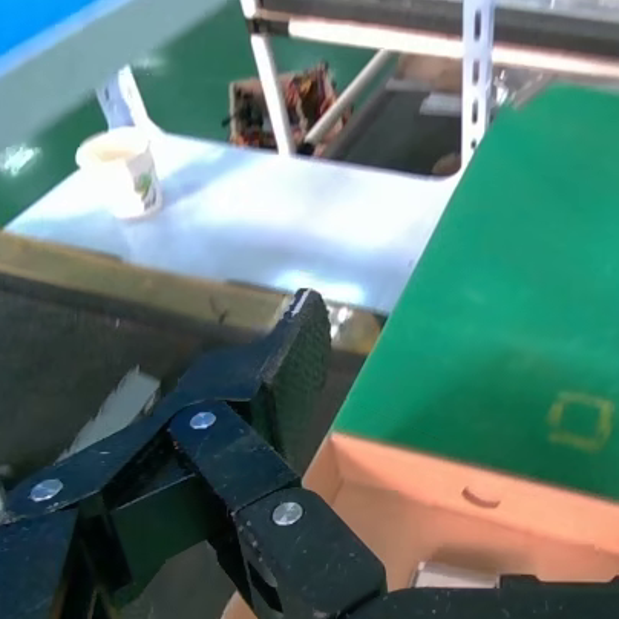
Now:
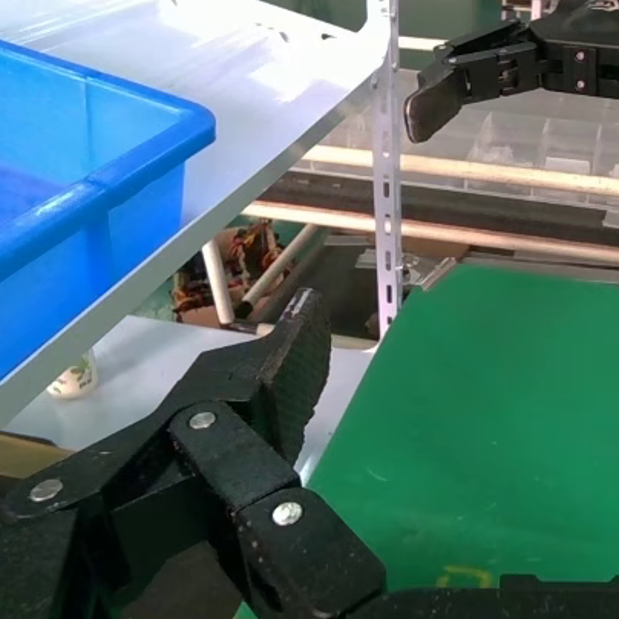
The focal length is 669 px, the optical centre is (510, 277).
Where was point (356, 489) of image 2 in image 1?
[452, 309]
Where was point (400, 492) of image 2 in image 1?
[502, 315]
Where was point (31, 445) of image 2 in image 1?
[98, 260]
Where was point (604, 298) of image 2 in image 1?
out of view
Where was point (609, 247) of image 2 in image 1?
out of view
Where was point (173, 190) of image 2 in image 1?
out of view
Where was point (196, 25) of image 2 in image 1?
out of view
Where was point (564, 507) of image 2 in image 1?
out of view
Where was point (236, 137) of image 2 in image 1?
out of view
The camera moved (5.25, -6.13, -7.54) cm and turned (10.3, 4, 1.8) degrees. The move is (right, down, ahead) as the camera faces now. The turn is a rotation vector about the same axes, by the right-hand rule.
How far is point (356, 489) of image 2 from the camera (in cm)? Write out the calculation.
Match in image 1: (452, 309)
Lens distortion: small
Corrected for the turn = (452, 309) rotated by (-10.3, -4, -1.8) degrees = (405, 435)
Parallax in y = 435 − 489 = -54 px
Pixels from centre = 435 − 277 = 158 px
Depth = (focal length × move down − pixels from centre × move ahead) / parallax = (669 × (-6.13) − 158 × (-7.54)) / (-54) = (-4100.97 − (-1191.32)) / (-54) = -2909.65 / (-54) = 53.9 cm
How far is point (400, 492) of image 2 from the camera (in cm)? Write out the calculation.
Match in image 1: (502, 315)
Lens distortion: small
Corrected for the turn = (502, 315) rotated by (-10.3, -4, -1.8) degrees = (457, 440)
Parallax in x = 457 − 400 = 57 px
Pixels from centre = 457 − 510 = -53 px
Depth = (focal length × move right − pixels from centre × move ahead) / parallax = (669 × 5.25 − (-53) × (-7.54)) / 57 = (3512.25 − 399.62) / 57 = 3112.63 / 57 = 54.6 cm
